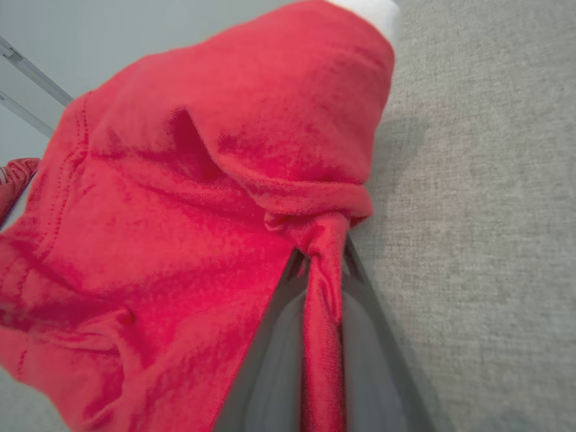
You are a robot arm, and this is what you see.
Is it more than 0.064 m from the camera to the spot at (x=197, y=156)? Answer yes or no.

Yes

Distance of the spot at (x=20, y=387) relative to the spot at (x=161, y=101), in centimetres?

Roughly 19.3 cm

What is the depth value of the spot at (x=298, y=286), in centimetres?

Roughly 7.8 cm

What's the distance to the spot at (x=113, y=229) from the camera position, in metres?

Roughly 0.124 m

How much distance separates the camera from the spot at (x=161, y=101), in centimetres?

Roughly 9.1 cm

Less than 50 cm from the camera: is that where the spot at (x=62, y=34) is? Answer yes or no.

No

